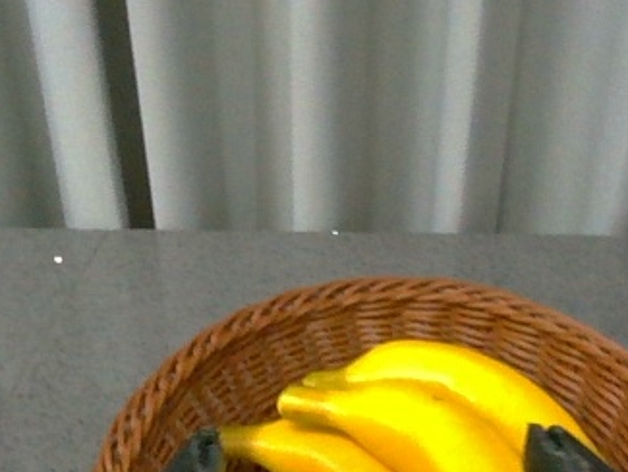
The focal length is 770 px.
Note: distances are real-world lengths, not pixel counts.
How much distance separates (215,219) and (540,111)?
27.3 cm

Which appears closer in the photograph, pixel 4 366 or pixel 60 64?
pixel 4 366

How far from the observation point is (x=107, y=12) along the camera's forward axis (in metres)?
0.566

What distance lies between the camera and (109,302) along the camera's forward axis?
1.732 ft

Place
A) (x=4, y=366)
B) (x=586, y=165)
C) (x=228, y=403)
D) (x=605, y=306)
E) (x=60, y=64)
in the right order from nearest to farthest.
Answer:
(x=228, y=403) → (x=4, y=366) → (x=605, y=306) → (x=60, y=64) → (x=586, y=165)

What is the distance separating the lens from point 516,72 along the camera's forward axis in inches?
23.25

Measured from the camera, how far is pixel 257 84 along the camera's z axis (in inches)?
23.66

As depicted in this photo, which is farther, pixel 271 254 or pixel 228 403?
pixel 271 254

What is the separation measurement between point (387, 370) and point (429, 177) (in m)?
0.268

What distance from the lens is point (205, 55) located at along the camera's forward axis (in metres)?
0.582

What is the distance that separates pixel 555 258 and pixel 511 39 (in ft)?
0.538

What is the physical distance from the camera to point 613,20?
560mm

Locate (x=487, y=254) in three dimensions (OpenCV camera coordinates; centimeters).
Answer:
(13.2, 1.4, 59.1)

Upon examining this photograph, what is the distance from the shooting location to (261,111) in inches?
24.03

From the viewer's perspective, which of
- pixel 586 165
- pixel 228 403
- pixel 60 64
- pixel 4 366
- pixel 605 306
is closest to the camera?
pixel 228 403

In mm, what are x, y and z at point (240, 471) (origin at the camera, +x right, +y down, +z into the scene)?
(-36, 116, 373)

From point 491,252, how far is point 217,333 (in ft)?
0.925

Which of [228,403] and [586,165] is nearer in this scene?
[228,403]

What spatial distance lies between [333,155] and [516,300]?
240 millimetres

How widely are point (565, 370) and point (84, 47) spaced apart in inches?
15.80

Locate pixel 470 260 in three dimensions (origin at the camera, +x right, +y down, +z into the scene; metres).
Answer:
(0.117, 0.018, 0.581)

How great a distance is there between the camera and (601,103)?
0.590 meters

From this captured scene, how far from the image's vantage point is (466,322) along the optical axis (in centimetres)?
41.1
